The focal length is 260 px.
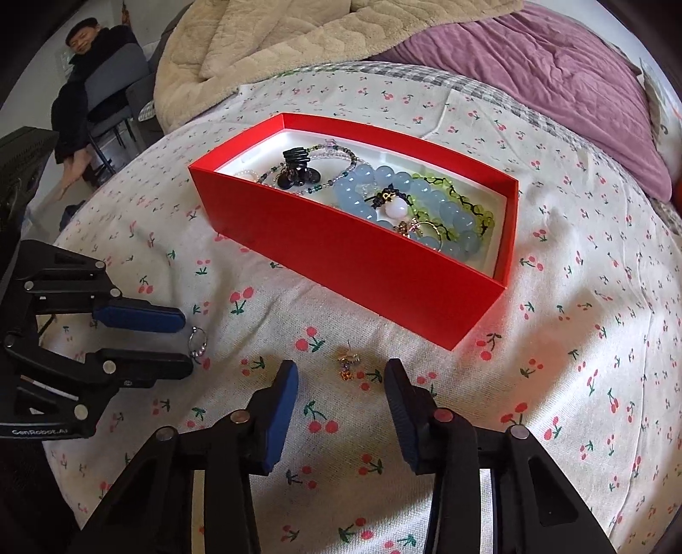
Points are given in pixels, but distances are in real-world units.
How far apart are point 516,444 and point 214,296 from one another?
6.42 inches

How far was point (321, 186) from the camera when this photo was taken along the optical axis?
13.8cm

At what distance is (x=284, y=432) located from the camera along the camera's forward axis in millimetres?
84

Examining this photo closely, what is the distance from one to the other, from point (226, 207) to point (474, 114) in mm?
313

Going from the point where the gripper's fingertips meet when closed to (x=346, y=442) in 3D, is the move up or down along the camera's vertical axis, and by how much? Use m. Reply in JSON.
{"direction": "down", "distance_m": 0.027}

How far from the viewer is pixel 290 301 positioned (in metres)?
0.14

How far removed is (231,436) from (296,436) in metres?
0.05

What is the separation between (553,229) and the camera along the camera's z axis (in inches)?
6.25

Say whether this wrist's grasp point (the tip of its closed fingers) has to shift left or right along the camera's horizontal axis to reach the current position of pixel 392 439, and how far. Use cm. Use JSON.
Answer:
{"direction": "right", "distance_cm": 2.1}

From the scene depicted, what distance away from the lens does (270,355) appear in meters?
0.13

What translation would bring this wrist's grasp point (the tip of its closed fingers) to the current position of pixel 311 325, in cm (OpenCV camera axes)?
(-1.7, -2.3, 0.4)

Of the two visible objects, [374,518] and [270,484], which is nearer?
[374,518]

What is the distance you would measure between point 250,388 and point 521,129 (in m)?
0.40

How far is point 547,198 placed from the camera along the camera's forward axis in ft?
0.56

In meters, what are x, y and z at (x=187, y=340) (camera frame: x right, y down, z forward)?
(-0.089, 0.023, 0.132)

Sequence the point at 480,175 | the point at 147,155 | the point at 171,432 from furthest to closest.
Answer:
1. the point at 147,155
2. the point at 480,175
3. the point at 171,432

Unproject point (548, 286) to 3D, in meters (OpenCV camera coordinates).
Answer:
(0.137, -0.009, 0.134)

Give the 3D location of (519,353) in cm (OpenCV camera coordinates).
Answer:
(9.5, 2.9, 11.5)

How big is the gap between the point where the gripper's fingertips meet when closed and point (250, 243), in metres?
0.10

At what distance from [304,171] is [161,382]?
0.14 metres

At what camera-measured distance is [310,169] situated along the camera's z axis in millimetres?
143

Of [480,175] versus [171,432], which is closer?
[171,432]

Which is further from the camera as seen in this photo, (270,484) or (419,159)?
(419,159)

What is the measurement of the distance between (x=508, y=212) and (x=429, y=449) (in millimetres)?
119

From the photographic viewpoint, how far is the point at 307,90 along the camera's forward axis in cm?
31.5

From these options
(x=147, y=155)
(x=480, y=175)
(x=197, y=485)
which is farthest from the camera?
(x=147, y=155)

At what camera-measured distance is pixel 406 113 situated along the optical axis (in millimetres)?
270
